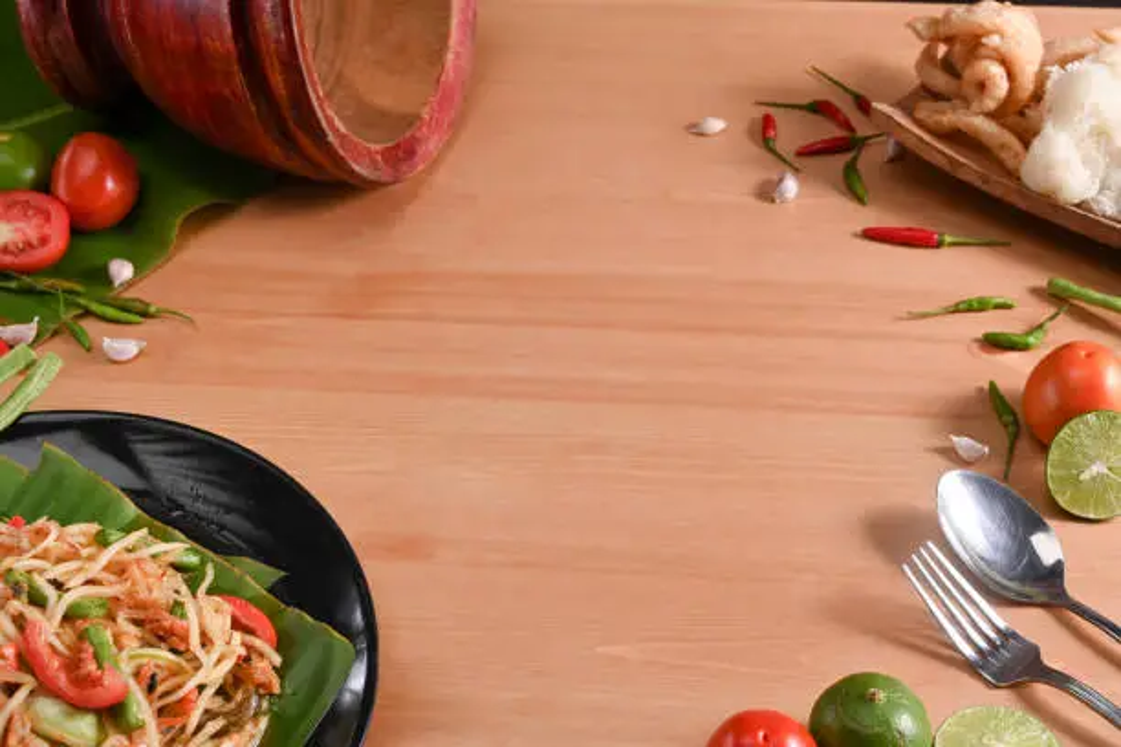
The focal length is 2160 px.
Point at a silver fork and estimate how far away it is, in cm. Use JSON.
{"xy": [990, 632], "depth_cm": 85.0}
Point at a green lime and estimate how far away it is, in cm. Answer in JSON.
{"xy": [1088, 465], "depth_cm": 90.1}
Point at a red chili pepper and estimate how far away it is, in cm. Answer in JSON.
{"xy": [925, 238], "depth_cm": 106.1}
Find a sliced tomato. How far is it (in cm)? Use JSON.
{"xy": [70, 674], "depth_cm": 78.3}
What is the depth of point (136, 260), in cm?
105.9
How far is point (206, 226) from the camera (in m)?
1.095
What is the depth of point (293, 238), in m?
1.083
